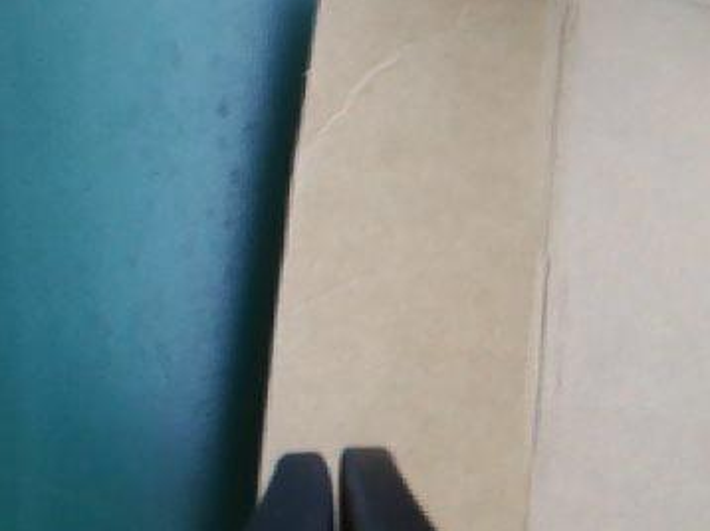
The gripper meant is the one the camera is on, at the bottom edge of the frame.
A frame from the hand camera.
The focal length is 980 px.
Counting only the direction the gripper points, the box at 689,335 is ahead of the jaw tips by 19.3 centimeters.
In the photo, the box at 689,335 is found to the right of the gripper.
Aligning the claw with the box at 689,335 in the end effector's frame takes 12.0 centimeters right and 6.4 centimeters down.
